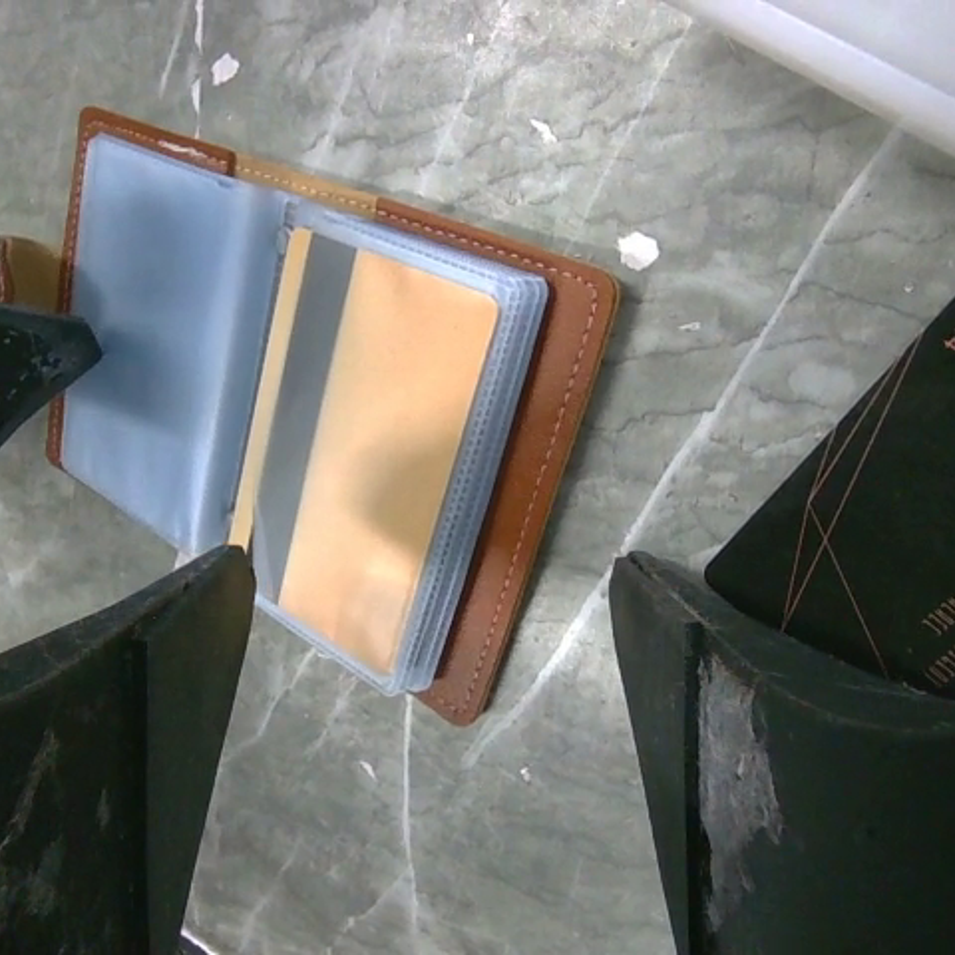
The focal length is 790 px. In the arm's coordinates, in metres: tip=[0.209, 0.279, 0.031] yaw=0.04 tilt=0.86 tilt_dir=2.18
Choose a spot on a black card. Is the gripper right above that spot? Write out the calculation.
Black card: at (916, 552)
Going straight down, the gripper lands at: (483, 542)
Error right in the picture ≈ 0.077 m
Error up in the picture ≈ 0.008 m
Picture right, in the arm's axes = (cos(yaw), sin(yaw)) = (cos(0.04), sin(0.04)) = (0.999, 0.040)
Picture up, in the arm's axes = (-sin(yaw), cos(yaw)) = (-0.040, 0.999)
Move = error right × picture right + error up × picture up = 0.077 × (0.999, 0.040) + 0.008 × (-0.040, 0.999) = (0.077, 0.011) m
Goal = tip + move = (0.209, 0.279) + (0.077, 0.011) = (0.286, 0.290) m
Length of the move = √(0.077² + 0.011²) = 0.078 m
Lined up (within 0.02 m)? 0.078 ≥ 0.02, so no
